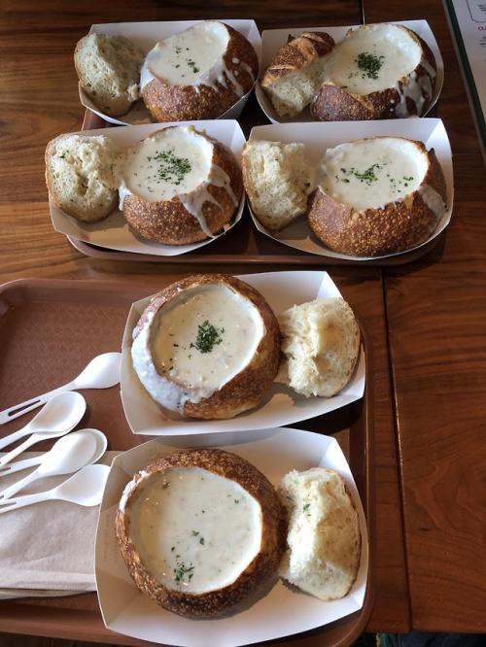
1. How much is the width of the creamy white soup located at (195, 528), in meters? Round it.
0.10 m
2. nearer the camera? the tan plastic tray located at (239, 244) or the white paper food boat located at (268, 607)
The white paper food boat
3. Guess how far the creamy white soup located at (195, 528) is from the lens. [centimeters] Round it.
71 cm
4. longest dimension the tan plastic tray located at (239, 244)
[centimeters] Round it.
37 cm
